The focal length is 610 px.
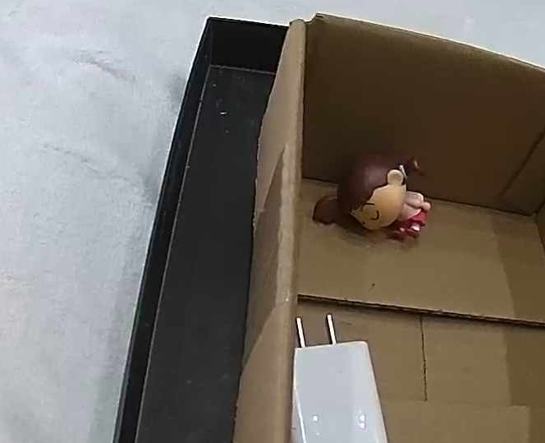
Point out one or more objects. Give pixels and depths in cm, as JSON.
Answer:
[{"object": "white plug charger", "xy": [337, 403], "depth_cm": 20.3}, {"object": "black tray", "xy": [177, 302], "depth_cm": 25.1}]

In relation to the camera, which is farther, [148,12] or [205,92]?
[148,12]

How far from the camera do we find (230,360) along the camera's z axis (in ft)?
0.784

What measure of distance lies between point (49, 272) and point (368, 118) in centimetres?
15.0

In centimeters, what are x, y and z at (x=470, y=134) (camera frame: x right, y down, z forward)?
(8.5, -4.0, 25.5)

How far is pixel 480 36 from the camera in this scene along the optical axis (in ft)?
1.378

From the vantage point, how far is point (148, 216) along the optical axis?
27.4 cm

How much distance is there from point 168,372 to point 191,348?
1.4 centimetres

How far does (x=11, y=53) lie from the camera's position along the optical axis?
1.108 ft

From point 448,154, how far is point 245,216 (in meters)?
0.096

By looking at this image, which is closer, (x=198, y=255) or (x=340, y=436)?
(x=340, y=436)

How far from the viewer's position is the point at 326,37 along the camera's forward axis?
22.4 centimetres

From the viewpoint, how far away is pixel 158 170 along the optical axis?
29.1cm

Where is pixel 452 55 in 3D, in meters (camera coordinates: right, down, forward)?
(0.069, -0.066, 0.225)

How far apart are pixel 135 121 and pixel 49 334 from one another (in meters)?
0.124

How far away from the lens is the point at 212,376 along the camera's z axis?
23.4 cm

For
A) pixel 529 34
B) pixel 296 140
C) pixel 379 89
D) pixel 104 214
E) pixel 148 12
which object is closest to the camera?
pixel 296 140

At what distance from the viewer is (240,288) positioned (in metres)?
0.259
